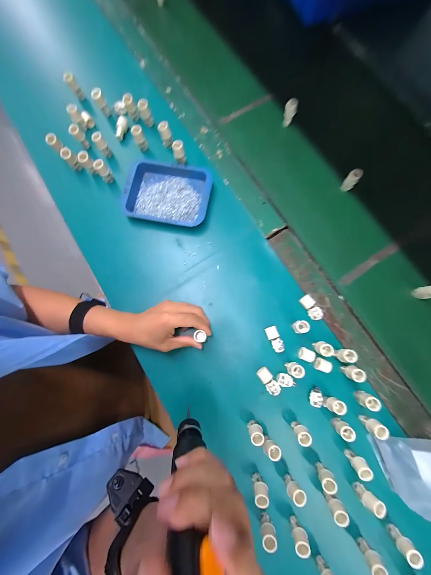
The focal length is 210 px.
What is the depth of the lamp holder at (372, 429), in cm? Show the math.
Edges: (358, 416), (388, 438)
Real size: about 5.7 cm
Apparent size = sqrt((388 - 358)^2 + (438 - 416)^2) = 37 px
Distance from the camera = focal length * real size / apparent size = 210 * 5.7 / 37 = 32.4 cm
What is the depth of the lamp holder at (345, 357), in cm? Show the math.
Edges: (334, 354), (358, 358)
Real size: about 3.9 cm
Apparent size = sqrt((358 - 334)^2 + (358 - 354)^2) = 24 px
Distance from the camera = focal length * real size / apparent size = 210 * 3.9 / 24 = 34.1 cm
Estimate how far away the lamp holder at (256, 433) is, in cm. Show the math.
Edges: (252, 419), (259, 446)
Real size: about 4.2 cm
Apparent size = sqrt((259 - 252)^2 + (446 - 419)^2) = 28 px
Distance from the camera = focal length * real size / apparent size = 210 * 4.2 / 28 = 31.5 cm
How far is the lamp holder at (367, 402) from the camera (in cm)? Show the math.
Edges: (354, 393), (381, 408)
Real size: about 4.8 cm
Apparent size = sqrt((381 - 354)^2 + (408 - 393)^2) = 31 px
Distance from the camera = focal length * real size / apparent size = 210 * 4.8 / 31 = 32.5 cm
